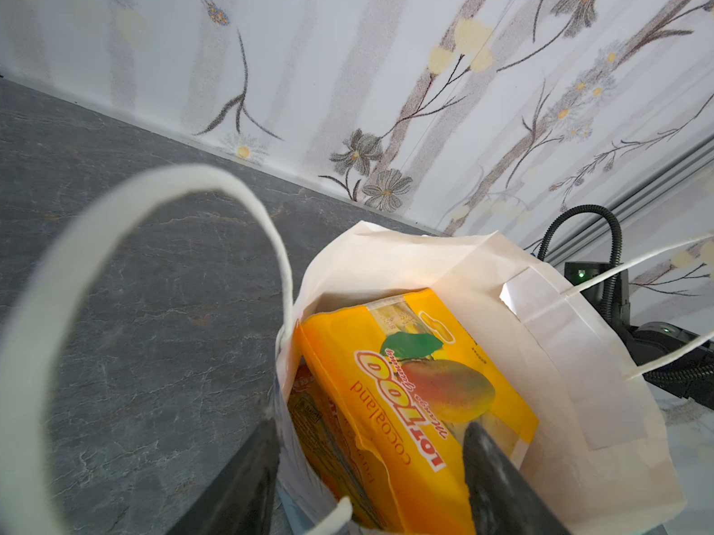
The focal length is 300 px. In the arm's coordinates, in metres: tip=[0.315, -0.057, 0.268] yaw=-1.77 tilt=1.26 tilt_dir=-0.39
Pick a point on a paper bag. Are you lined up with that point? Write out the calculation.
Paper bag: pixel (598, 468)
Going straight down, the gripper lands at: (213, 517)
Error right in the picture ≈ 0.193 m
Error up in the picture ≈ 0.013 m
Picture right, in the arm's axes = (cos(yaw), sin(yaw)) = (cos(-1.77), sin(-1.77)) = (-0.198, -0.980)
Picture up, in the arm's axes = (-sin(yaw), cos(yaw)) = (0.980, -0.198)
Move = error right × picture right + error up × picture up = 0.193 × (-0.198, -0.980) + 0.013 × (0.980, -0.198) = (-0.025, -0.192) m
Target = tip + move = (0.315, -0.057) + (-0.025, -0.192) = (0.290, -0.249) m
Length of the move = √((-0.025)² + (-0.192)²) = 0.194 m
Lined up (within 0.02 m)? 0.194 ≥ 0.02, so no
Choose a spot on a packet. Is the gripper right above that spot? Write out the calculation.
Packet: pixel (403, 370)
Going straight down, the gripper lands at: (213, 517)
Error right in the picture ≈ 0.056 m
Error up in the picture ≈ 0.054 m
Picture right, in the arm's axes = (cos(yaw), sin(yaw)) = (cos(-1.77), sin(-1.77)) = (-0.198, -0.980)
Picture up, in the arm's axes = (-sin(yaw), cos(yaw)) = (0.980, -0.198)
Move = error right × picture right + error up × picture up = 0.056 × (-0.198, -0.980) + 0.054 × (0.980, -0.198) = (0.042, -0.066) m
Target = tip + move = (0.315, -0.057) + (0.042, -0.066) = (0.357, -0.123) m
Length of the move = √(0.042² + (-0.066)²) = 0.078 m
Lined up (within 0.02 m)? 0.078 ≥ 0.02, so no
